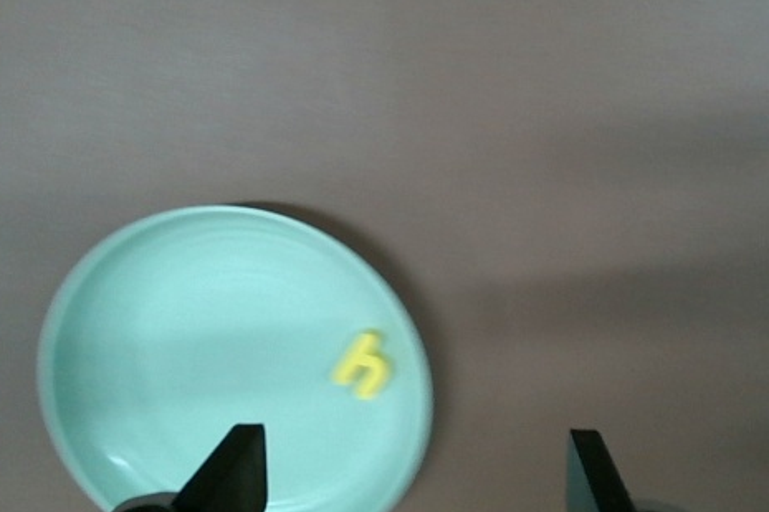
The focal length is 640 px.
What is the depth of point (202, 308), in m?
0.34
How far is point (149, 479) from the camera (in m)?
0.36
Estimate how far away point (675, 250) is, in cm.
33.5
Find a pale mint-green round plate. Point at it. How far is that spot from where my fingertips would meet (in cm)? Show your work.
Where the fingertips would meet: pixel (416, 470), depth: about 16.4 cm
Pale mint-green round plate: pixel (210, 319), depth: about 34.3 cm
Forward = object depth - fingertip depth = 34.3 - 16.4 = 17.9 cm
Right of the fingertips: about -12.2 cm
Down from the fingertips: about -1.3 cm
Total distance = sqrt(forward^2 + right^2 + down^2) = sqrt(17.9^2 + (-12.2)^2 + (-1.3)^2) = 21.7 cm
